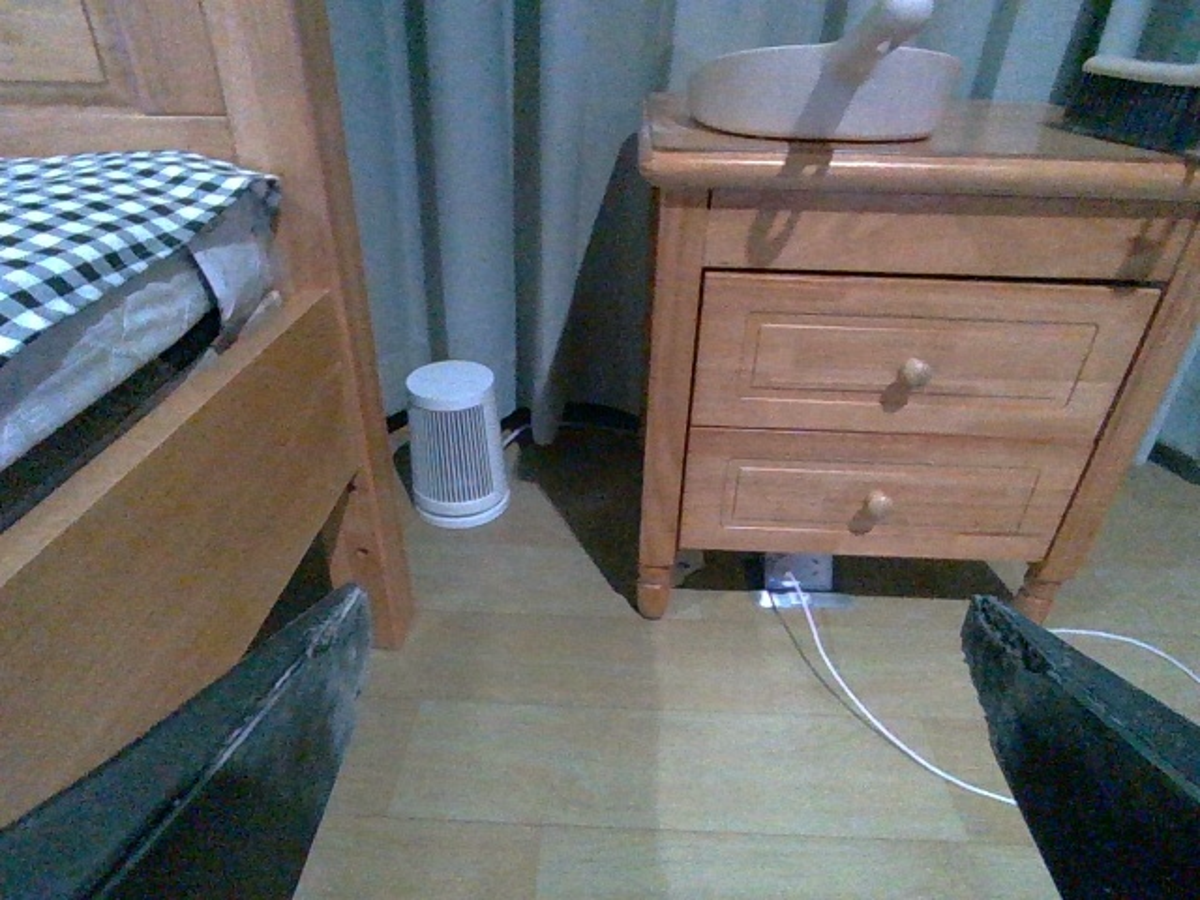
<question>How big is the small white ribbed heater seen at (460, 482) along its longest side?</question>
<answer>around 8.4 in</answer>
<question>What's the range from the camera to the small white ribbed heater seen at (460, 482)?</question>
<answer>around 37.5 in</answer>
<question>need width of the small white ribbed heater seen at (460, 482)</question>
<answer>around 4.3 in</answer>
